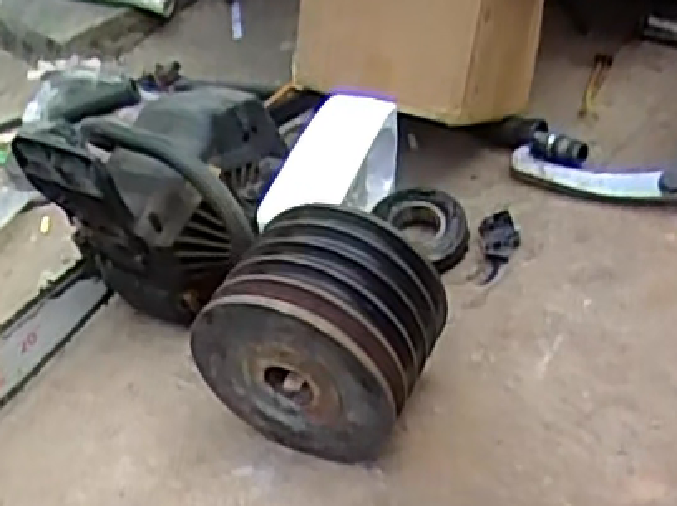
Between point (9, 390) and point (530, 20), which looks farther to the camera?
point (9, 390)

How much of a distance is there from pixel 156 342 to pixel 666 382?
0.508 m

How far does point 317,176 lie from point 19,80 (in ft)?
1.373

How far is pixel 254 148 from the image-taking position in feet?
3.089

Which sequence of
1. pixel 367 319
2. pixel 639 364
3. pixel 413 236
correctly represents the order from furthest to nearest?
pixel 413 236
pixel 639 364
pixel 367 319

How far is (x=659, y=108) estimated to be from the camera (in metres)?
0.904

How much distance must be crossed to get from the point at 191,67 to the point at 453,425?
51.4cm

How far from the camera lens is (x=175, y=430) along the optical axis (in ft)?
3.153

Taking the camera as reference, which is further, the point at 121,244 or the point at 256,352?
the point at 121,244

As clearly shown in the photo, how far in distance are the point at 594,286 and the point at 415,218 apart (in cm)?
19.1

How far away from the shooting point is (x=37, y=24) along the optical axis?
44.69 inches

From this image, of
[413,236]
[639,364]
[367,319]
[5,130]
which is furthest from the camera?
[5,130]

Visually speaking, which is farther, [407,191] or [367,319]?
[407,191]

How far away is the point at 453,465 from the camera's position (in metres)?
0.883

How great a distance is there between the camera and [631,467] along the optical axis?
0.844m

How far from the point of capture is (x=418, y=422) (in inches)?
36.11

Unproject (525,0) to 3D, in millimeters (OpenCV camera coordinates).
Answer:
(162, -219, 828)

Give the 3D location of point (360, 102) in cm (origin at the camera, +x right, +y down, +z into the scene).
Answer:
(2.2, -14.6, 92.0)

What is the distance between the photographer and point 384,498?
87.7cm

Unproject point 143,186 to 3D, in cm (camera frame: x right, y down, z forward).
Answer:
(-18.6, -6.3, 90.9)

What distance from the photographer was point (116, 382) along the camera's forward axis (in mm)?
1009

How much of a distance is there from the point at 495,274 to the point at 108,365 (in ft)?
1.373

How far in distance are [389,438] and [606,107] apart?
38.4 centimetres
